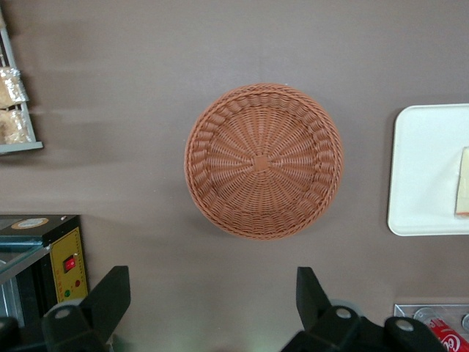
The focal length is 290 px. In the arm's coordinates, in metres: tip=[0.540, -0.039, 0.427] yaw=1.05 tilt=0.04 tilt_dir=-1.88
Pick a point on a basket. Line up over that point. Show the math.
Basket: at (264, 162)
Going straight down, the gripper lands at: (238, 169)
Gap right in the image ≈ 0.051 m
Gap up in the image ≈ 0.015 m
Image right, in the arm's axes = (cos(yaw), sin(yaw)) = (cos(1.05), sin(1.05)) = (0.498, 0.867)
Image up, in the arm's axes = (-sin(yaw), cos(yaw)) = (-0.867, 0.498)
Move = gap right * image right + gap up * image up = 0.051 * (0.498, 0.867) + 0.015 * (-0.867, 0.498) = (0.012, 0.052) m
Target = tip + move = (0.540, -0.039) + (0.012, 0.052) = (0.552, 0.013) m
Distance to move = sqrt(0.012^2 + 0.052^2) = 0.053 m
Lined up before moving (within 0.02 m)? 0.053 >= 0.02, so no
